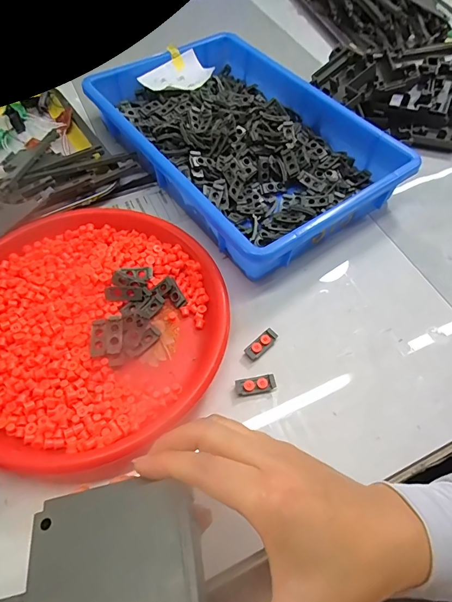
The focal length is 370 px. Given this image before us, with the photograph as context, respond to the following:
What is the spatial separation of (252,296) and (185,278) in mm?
72

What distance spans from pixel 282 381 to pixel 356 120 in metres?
0.334

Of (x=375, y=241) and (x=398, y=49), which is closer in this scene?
(x=375, y=241)

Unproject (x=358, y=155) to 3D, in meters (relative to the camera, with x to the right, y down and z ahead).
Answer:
(0.170, -0.187, 0.476)

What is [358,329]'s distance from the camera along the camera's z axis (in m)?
0.373

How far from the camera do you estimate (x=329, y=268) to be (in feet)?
1.348

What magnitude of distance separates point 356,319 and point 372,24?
1.976 feet

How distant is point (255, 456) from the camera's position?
189 millimetres

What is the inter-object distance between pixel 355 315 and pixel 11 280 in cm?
34.8

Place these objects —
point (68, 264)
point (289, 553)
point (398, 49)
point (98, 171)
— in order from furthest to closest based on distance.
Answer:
point (398, 49), point (98, 171), point (68, 264), point (289, 553)

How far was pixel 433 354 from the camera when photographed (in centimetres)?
35.6

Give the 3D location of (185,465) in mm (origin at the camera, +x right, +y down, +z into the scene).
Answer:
(-20, 81, 184)

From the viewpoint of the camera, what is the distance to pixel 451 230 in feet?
1.448

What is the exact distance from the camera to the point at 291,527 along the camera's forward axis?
0.164 meters

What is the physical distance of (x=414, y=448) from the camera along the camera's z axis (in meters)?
0.313

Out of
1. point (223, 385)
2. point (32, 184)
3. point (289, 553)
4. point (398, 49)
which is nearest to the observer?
point (289, 553)

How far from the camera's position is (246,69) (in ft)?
1.849

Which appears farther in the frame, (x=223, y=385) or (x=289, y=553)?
(x=223, y=385)

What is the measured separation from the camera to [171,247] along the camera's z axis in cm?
39.4

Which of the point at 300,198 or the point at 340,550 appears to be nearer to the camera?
the point at 340,550

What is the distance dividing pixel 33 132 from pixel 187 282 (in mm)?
340

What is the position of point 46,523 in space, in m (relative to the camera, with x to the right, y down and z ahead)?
(-0.087, 0.107, 0.179)

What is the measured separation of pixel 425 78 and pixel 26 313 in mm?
611
